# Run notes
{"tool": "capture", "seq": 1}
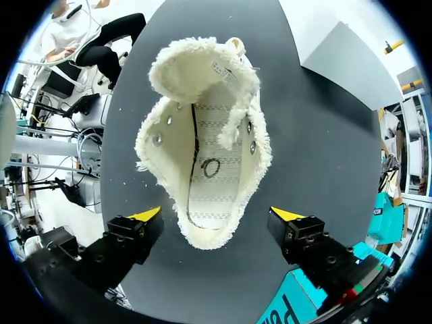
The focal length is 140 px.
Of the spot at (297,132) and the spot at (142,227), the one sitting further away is the spot at (297,132).
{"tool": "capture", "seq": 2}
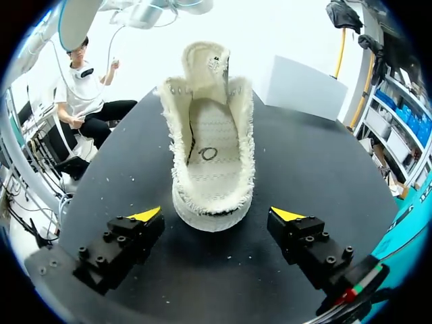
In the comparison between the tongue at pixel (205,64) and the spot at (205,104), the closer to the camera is the tongue at pixel (205,64).
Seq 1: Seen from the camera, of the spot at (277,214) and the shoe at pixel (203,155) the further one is the shoe at pixel (203,155).
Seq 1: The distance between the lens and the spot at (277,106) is 0.191 m.
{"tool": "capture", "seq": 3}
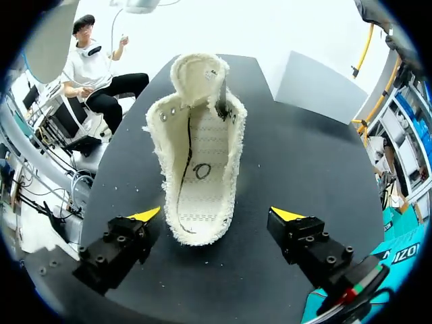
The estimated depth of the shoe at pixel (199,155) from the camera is 0.203 m.
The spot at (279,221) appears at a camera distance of 0.081 m.
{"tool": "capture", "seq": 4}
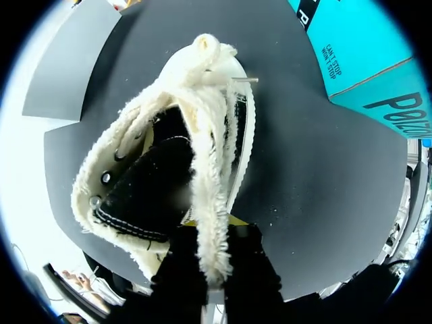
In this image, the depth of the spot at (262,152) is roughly 0.140 m.
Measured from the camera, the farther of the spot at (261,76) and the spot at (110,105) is the spot at (110,105).
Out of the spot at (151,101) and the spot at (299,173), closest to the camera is the spot at (151,101).
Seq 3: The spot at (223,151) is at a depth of 0.211 m.
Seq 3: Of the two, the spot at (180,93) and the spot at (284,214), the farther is the spot at (180,93).
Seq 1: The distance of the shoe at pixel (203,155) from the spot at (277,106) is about 0.133 m.
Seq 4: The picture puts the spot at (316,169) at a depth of 0.135 m.
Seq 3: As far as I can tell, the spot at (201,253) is 0.145 m from the camera.
